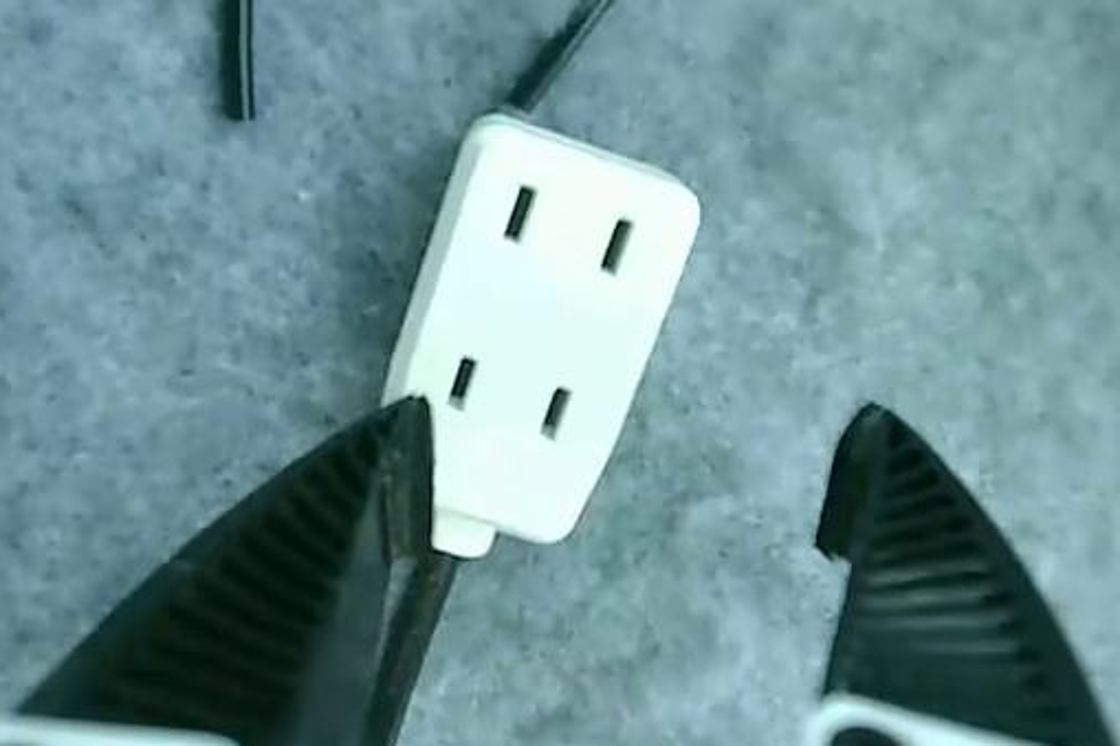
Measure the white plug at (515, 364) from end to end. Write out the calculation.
Physical size ≈ 5.6 cm
Endpoints: (449, 550), (593, 148)
Size in the image = √((593 - 449)² + (550 - 148)²) = 427 px
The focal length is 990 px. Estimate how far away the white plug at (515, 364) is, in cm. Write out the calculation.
Depth = focal length · physical size / size in the image = 990 · 5.6 / 427 = 13.0 cm
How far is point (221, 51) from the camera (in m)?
0.126
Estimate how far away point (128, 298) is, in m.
0.129
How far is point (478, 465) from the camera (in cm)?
12.4
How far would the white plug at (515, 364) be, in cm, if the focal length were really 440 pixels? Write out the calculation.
Depth = focal length · physical size / size in the image = 440 · 5.6 / 427 = 5.8 cm
